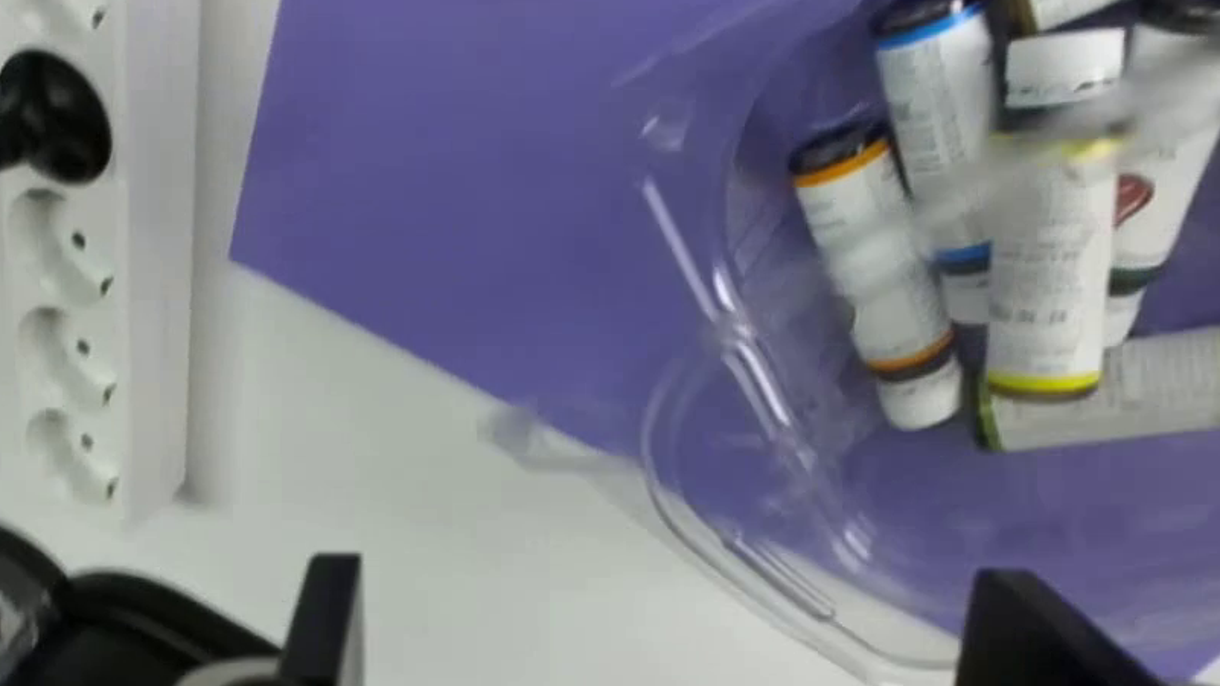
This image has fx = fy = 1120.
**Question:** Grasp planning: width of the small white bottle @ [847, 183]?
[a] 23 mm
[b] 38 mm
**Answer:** [a] 23 mm

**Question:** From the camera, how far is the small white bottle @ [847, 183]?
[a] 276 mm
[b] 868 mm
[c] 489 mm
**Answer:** [a] 276 mm

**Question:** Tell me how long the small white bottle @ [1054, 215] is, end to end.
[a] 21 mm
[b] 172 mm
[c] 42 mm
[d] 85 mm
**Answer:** [d] 85 mm

